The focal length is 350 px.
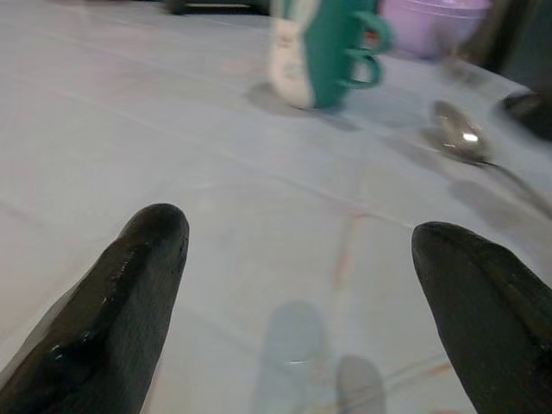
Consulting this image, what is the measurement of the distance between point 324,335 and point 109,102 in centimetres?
25.0

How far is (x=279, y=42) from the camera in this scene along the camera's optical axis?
0.279 m

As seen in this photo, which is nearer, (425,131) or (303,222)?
(303,222)

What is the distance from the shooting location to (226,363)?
12.9 cm

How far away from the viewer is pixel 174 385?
0.120 meters

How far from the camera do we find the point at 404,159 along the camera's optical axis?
0.857 feet

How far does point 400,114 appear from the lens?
1.065ft

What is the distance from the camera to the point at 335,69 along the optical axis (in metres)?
0.272

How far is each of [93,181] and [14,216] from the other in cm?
4.2

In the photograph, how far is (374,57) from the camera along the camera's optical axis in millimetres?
267

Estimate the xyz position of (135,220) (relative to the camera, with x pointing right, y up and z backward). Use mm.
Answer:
(-36, -3, -86)

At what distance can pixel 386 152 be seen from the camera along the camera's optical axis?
26.6 cm

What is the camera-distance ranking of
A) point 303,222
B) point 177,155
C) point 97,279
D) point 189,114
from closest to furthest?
1. point 97,279
2. point 303,222
3. point 177,155
4. point 189,114

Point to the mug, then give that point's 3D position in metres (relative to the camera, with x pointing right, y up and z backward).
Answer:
(318, 51), at (0.029, 0.119, -0.263)

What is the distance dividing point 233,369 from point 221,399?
0.011 meters

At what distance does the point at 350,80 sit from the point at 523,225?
0.531 feet

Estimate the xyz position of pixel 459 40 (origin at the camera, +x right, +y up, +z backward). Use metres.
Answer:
(0.254, 0.240, -0.493)

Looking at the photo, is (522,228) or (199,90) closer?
(522,228)
